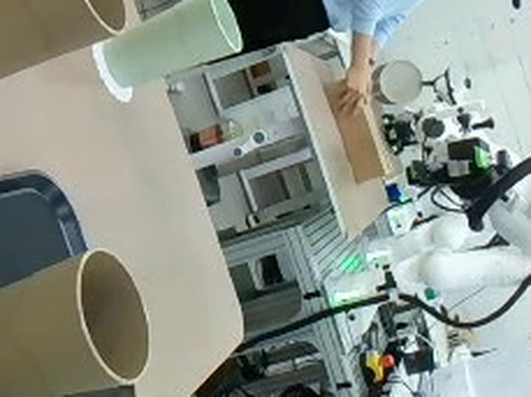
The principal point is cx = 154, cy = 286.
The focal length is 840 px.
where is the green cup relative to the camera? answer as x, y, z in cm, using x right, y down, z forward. (4.5, -29.9, 96.7)
